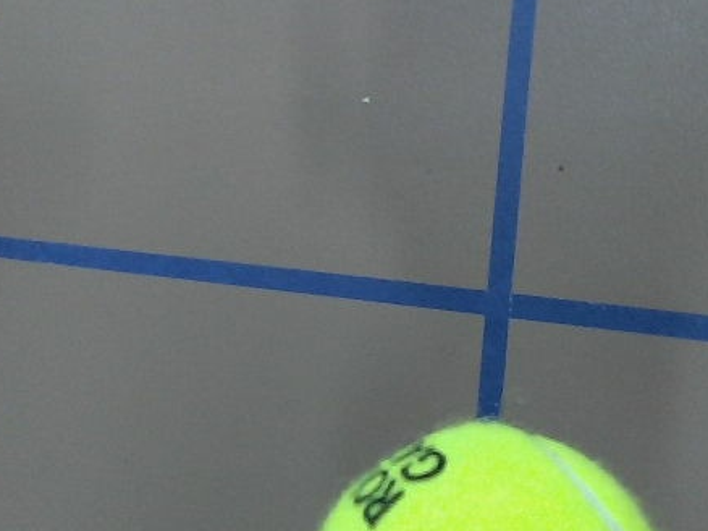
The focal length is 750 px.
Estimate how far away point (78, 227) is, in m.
0.351
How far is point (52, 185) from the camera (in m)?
0.355
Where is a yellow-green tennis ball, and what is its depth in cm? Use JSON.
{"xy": [484, 496], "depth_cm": 12.2}
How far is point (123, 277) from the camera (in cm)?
34.4
